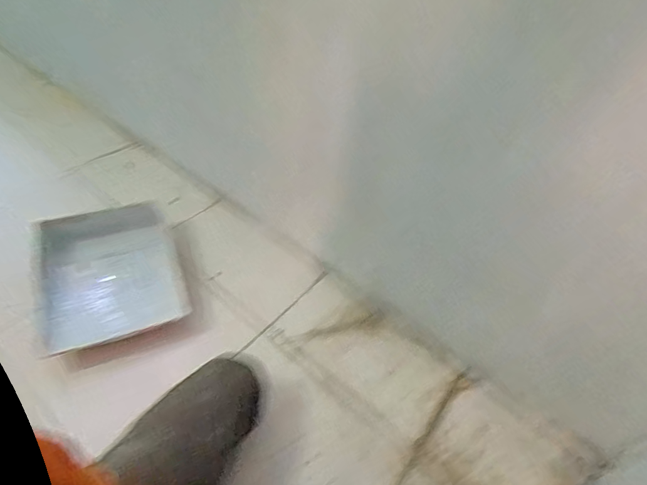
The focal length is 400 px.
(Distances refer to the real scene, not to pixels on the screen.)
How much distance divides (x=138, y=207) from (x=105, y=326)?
1.022ft

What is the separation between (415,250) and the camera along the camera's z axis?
2.976 feet

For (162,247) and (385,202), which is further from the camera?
(162,247)

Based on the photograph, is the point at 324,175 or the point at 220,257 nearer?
the point at 324,175

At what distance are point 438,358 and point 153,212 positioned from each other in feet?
2.615

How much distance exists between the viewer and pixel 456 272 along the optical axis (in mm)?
856

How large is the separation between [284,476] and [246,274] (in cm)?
45.9

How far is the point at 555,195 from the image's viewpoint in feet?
2.216

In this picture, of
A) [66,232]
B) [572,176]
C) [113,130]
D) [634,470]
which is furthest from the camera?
[113,130]

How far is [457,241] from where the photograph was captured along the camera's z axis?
843 mm

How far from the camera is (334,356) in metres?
0.889

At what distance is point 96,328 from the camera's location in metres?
0.887

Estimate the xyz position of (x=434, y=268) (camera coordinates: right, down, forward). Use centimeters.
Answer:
(24.6, 5.7, 88.5)

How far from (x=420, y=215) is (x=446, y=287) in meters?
0.166

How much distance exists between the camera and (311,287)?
99.5 cm

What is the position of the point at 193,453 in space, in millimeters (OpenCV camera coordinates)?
(-200, 324, 615)

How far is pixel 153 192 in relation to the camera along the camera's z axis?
3.866ft

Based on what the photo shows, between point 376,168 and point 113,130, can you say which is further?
point 113,130

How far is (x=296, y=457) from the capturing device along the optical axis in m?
0.747

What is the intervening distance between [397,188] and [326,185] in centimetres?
16.7

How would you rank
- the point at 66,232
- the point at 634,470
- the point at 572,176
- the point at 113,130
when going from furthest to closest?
1. the point at 113,130
2. the point at 66,232
3. the point at 634,470
4. the point at 572,176

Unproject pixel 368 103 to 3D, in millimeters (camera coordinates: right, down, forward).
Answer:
(86, -264, 760)

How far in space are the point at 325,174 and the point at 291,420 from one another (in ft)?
1.742
